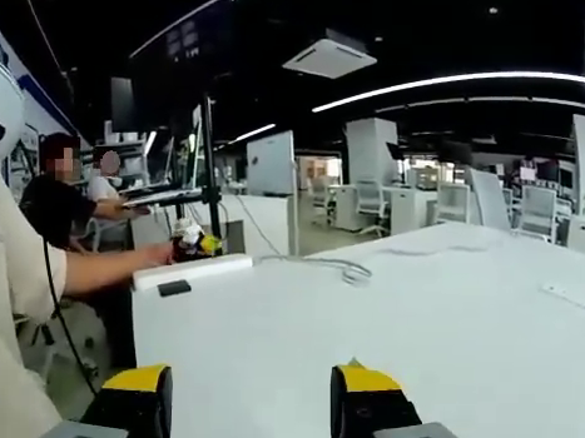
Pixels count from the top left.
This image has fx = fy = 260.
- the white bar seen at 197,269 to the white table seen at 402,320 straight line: 34 cm
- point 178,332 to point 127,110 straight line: 129 cm
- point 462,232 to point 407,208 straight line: 275 cm
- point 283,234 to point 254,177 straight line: 110 cm
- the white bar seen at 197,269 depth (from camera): 44 cm
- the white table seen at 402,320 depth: 28 cm
